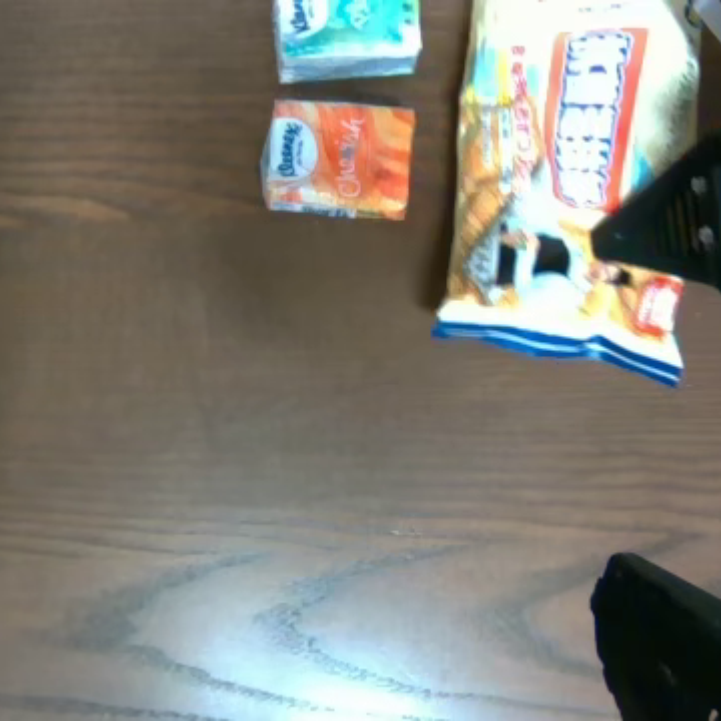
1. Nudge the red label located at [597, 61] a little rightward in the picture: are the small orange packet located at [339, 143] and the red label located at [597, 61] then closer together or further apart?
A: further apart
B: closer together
A: further apart
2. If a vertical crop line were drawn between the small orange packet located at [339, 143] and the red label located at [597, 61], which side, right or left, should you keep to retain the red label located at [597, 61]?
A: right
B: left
A: right
